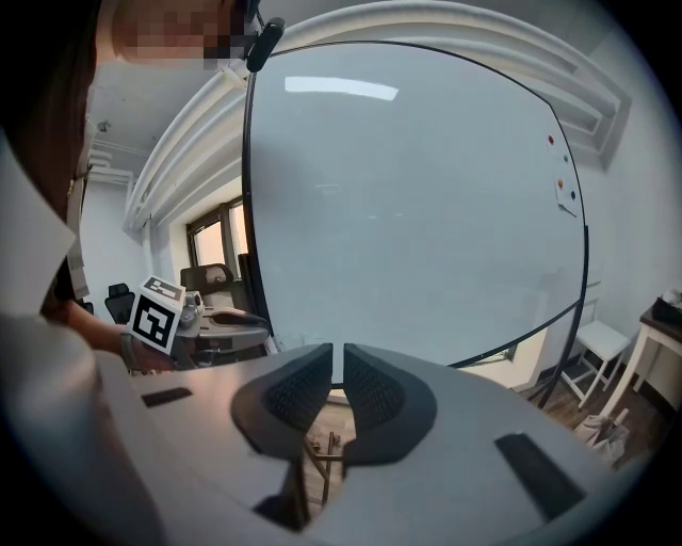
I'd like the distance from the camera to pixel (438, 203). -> Approximately 269 mm.
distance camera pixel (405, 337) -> Approximately 305 mm.
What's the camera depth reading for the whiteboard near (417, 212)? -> Approximately 273 mm.
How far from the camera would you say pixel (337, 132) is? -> Approximately 256 mm.
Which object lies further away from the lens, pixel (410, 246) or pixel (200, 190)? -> Pixel (200, 190).
